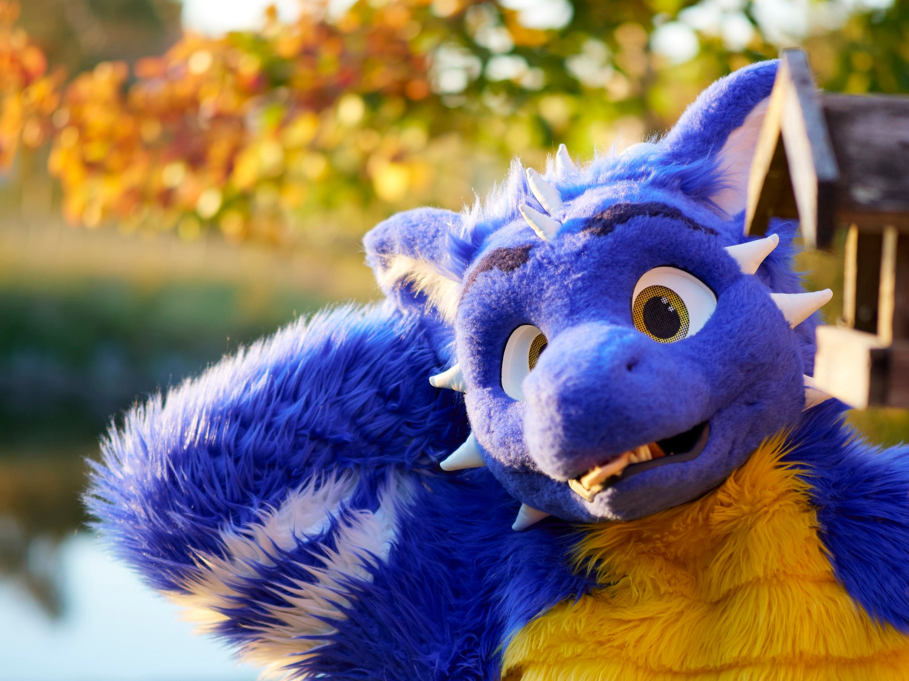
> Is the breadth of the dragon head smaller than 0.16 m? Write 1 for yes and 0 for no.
0
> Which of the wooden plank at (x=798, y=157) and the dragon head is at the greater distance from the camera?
The dragon head
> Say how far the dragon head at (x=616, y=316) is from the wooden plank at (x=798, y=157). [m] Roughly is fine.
Approx. 0.25 m
